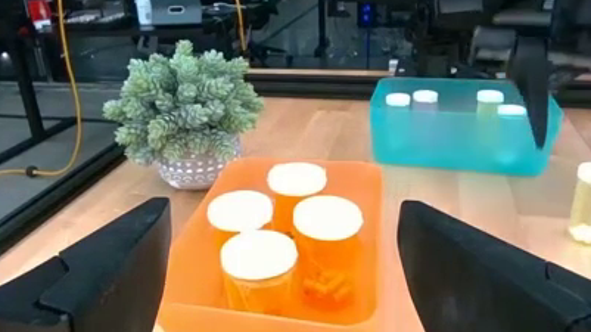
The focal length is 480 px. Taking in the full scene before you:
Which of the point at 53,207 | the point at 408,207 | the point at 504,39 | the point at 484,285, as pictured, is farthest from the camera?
the point at 53,207

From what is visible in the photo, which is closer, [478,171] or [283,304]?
[283,304]

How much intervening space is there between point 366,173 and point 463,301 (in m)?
0.309

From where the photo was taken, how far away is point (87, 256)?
7.4 centimetres

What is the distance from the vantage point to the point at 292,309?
30.1cm

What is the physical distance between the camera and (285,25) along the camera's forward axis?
3.202 metres

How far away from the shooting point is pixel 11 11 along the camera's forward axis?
7.236ft

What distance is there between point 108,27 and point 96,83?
1.515 metres

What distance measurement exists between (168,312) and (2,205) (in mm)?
2391

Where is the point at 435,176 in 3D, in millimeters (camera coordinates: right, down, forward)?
(146, 10, 526)

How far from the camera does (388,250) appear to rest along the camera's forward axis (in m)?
0.406

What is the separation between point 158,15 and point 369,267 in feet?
6.481

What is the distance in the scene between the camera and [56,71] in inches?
135.18

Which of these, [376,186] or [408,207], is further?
[376,186]

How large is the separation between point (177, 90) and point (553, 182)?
0.386m

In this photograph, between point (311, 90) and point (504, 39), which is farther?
point (311, 90)

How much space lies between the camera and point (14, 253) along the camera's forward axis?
40.4cm

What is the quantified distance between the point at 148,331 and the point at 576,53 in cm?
43.2

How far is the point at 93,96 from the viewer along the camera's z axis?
3630mm

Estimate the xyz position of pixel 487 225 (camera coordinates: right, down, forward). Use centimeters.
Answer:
(16.5, 5.1, 43.8)

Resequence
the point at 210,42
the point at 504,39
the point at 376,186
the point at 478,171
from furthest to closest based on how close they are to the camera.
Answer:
the point at 210,42
the point at 478,171
the point at 504,39
the point at 376,186

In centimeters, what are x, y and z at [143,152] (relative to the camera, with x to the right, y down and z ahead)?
(-14.8, -1.3, 45.0)

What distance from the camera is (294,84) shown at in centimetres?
83.2
